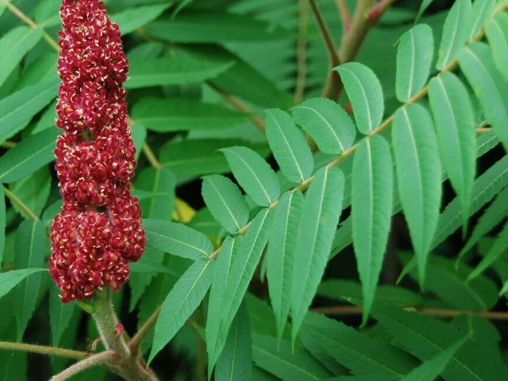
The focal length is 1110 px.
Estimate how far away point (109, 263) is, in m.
0.553
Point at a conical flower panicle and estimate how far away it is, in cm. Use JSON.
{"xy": [92, 148], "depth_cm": 55.6}
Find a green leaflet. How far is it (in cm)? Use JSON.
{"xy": [370, 213], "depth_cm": 48.5}
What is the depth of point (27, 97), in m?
0.629
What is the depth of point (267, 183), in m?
0.569
